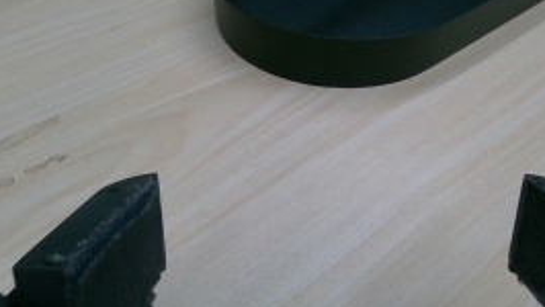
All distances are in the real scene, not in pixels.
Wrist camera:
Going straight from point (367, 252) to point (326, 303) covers 27 mm.
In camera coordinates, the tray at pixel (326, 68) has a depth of 230 mm.
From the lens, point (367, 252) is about 172 mm away.
